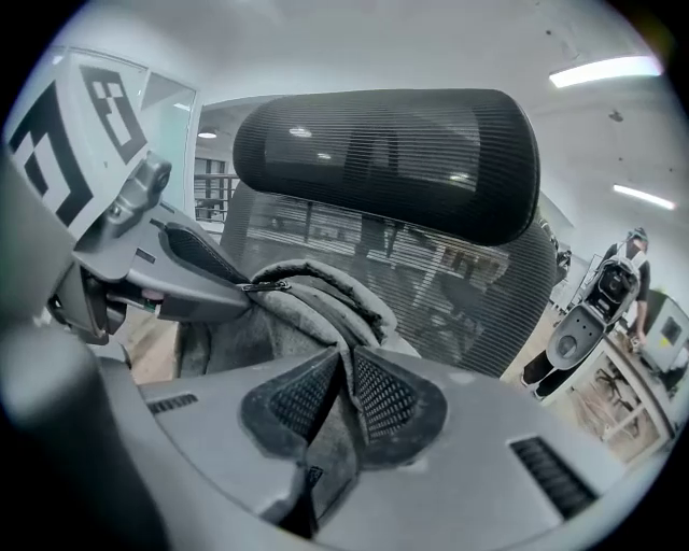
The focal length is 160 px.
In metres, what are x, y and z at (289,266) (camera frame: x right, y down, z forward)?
(-0.058, -0.005, 0.156)

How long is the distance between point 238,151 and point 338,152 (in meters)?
0.148

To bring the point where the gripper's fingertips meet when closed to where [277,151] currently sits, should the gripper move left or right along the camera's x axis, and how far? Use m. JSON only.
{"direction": "left", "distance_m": 0.084}

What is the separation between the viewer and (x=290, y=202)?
0.238 m

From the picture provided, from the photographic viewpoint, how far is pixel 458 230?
0.135 metres

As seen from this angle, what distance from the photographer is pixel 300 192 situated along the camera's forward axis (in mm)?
207

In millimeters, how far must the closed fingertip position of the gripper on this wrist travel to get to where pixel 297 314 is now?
43

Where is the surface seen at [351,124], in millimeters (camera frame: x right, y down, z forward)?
(5, -164, 145)

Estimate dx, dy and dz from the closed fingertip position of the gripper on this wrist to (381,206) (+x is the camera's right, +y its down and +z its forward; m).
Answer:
(0.045, -0.125, 0.063)

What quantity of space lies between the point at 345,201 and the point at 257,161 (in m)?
0.138

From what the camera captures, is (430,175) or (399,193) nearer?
(430,175)

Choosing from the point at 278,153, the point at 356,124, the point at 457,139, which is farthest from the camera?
the point at 278,153

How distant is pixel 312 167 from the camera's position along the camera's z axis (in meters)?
0.177

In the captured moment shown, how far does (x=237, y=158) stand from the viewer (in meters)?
0.179

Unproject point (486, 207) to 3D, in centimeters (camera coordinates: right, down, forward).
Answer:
(11.6, -5.3, 10.6)

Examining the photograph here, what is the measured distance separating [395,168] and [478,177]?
0.076 meters

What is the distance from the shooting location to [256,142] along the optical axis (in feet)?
0.553

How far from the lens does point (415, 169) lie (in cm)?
13.1

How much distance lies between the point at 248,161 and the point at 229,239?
0.146 m

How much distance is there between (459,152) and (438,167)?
0.022 metres

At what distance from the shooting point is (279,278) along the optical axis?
15.9 centimetres

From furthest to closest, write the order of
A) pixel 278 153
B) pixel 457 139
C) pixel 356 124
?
1. pixel 278 153
2. pixel 356 124
3. pixel 457 139

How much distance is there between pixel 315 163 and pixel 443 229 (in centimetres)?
16.2

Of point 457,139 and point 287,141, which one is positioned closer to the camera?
point 457,139

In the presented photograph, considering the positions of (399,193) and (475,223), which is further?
(399,193)

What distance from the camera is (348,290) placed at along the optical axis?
151 mm
